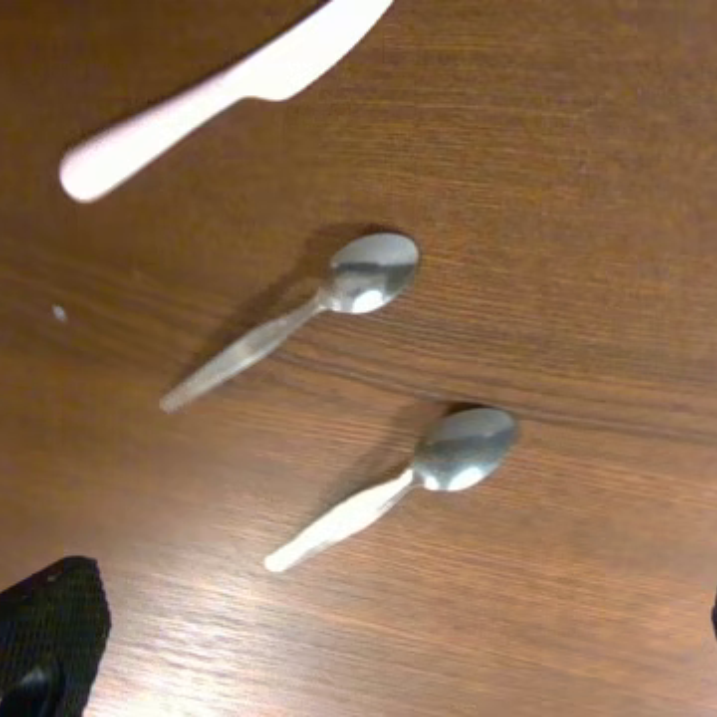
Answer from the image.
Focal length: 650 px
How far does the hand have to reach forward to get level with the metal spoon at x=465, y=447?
Approximately 145 mm
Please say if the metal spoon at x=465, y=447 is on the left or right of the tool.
Right
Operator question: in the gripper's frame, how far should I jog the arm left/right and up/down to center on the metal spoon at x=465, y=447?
Right by 20 mm, then down by 72 mm
